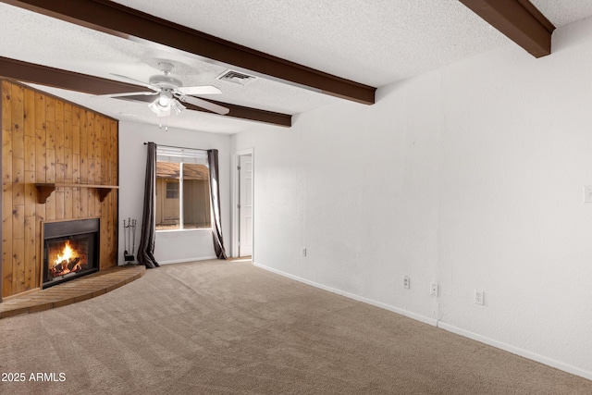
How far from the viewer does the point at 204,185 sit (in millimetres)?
6832

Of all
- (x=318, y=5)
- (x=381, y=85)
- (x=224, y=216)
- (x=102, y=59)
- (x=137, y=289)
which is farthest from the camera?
(x=224, y=216)

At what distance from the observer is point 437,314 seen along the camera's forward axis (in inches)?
130

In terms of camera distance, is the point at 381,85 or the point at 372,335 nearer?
the point at 372,335

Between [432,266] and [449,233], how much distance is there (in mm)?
385

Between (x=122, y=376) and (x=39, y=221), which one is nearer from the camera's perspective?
(x=122, y=376)

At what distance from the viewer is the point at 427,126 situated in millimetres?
3408

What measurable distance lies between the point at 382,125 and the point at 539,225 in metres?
1.86

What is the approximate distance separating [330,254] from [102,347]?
109 inches

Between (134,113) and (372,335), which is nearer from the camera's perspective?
(372,335)

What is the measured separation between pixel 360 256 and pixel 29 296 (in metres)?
3.94

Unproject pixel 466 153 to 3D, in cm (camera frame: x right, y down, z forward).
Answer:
(157, -41, 309)

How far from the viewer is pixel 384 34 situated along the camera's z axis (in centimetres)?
263

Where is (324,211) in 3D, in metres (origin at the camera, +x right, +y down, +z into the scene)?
(0.39, 0.19, 4.66)

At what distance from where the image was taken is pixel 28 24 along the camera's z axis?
249cm

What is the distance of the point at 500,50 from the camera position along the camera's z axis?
9.39 ft

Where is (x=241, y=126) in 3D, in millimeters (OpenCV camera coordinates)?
(-965, -1270, 5996)

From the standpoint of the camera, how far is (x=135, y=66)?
10.7 ft

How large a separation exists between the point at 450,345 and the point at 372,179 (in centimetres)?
189

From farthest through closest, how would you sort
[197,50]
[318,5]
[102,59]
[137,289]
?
[137,289] → [102,59] → [197,50] → [318,5]

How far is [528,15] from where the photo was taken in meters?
2.31

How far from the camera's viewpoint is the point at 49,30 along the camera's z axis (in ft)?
8.45

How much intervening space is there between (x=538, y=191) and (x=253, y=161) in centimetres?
447
